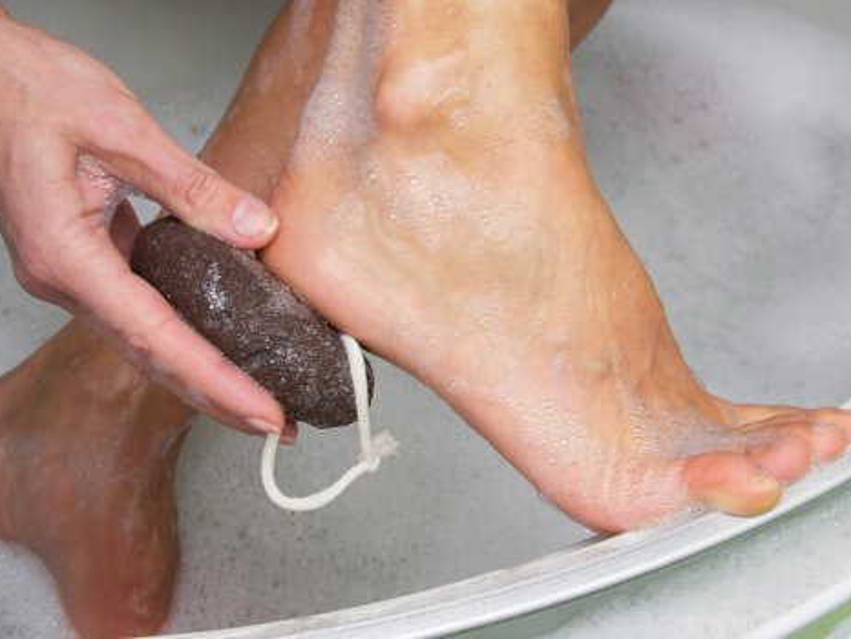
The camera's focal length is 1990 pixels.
Is point (428, 508) further away from the camera than the white cord loop?
=> Yes
How far does the brown pumice stone @ (251, 320) lie from the point of view of this shot?
=> 25.7 inches
Distance, the brown pumice stone @ (251, 320) to point (428, 508)?
=> 9.0 inches
How far apart are point (641, 384) and the white cord loop @ (366, 446) in real space, point to point?
=> 3.9 inches
